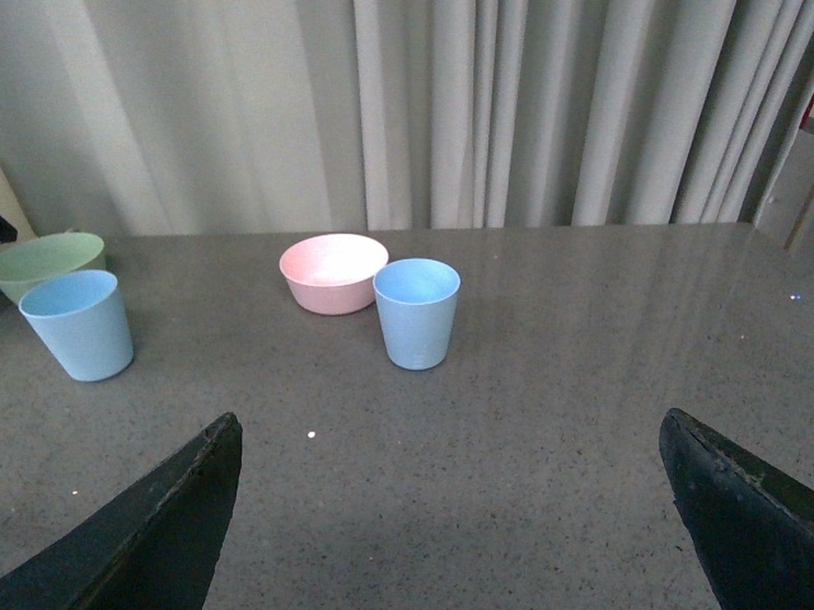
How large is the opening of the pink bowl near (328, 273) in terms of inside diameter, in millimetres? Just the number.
112
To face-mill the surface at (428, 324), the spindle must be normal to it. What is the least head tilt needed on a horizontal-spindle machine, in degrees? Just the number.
9
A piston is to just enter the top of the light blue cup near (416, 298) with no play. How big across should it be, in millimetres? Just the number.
72
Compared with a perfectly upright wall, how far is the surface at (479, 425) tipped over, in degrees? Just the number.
90
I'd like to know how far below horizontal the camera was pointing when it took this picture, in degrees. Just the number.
33
